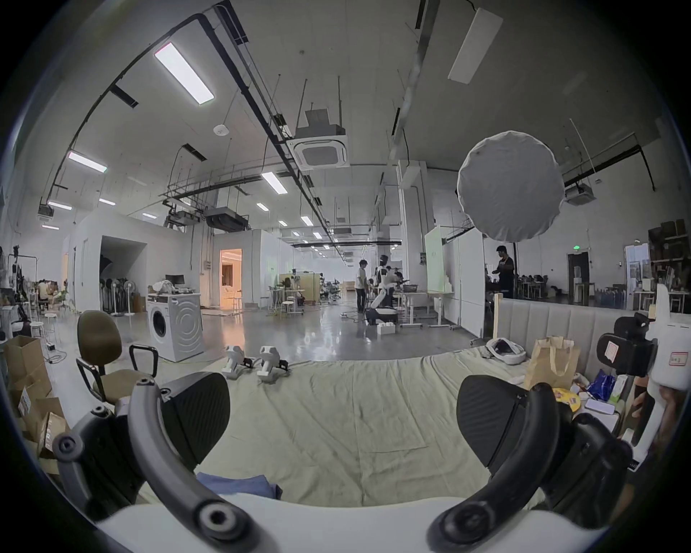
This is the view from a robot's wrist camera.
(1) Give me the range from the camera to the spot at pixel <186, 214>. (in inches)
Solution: It's about 224.1in away.
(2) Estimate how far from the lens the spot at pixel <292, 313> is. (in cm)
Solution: Around 602.0cm.
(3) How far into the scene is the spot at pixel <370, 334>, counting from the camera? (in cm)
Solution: 375.8cm or so.
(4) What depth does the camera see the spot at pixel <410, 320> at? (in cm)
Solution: I'd estimate 407.2cm.
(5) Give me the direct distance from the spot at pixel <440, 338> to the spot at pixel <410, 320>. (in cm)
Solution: Approximately 103.0cm.
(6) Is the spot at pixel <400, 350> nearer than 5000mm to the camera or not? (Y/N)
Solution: Y
